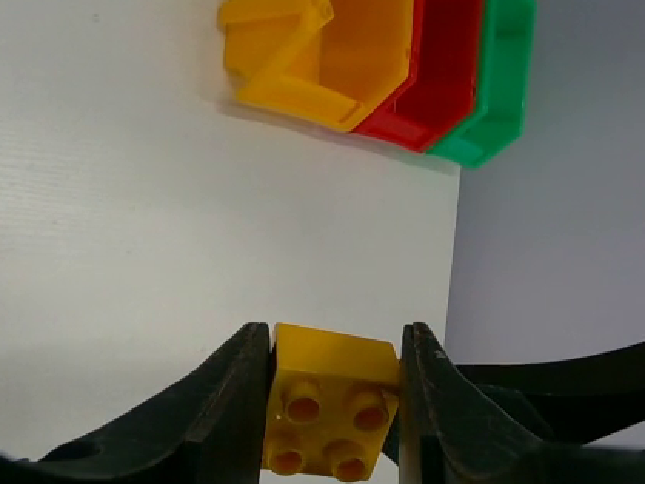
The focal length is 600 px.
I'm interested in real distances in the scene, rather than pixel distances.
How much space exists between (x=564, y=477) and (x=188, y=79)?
14.91 inches

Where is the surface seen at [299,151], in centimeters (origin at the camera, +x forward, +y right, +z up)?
(47.4, -1.8, 7.0)

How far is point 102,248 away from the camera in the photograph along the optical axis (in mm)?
341

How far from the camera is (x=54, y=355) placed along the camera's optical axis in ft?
1.06

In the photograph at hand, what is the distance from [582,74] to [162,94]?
518mm

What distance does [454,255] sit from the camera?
769mm

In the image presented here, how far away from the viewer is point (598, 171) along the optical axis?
673mm

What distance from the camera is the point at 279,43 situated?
0.36 meters

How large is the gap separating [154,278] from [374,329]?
0.27 metres

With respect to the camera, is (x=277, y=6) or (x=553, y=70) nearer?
(x=277, y=6)

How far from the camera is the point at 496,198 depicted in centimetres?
74.0

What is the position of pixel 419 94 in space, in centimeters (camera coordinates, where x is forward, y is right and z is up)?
(56.4, 9.1, 13.6)

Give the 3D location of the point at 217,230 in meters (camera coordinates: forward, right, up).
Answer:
(0.410, -0.070, 0.007)

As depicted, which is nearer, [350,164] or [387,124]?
[387,124]

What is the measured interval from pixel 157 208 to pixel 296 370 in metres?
0.26

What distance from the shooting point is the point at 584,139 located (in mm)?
683

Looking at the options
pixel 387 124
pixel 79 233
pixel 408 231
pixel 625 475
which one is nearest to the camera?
pixel 625 475

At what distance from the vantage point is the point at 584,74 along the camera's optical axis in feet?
2.25

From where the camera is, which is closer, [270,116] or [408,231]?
[270,116]

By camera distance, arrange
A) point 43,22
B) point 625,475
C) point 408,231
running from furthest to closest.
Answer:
point 408,231 > point 43,22 > point 625,475

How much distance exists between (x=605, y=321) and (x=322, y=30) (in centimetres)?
45.1

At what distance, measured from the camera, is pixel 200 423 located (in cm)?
8.7

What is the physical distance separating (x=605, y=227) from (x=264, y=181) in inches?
16.82
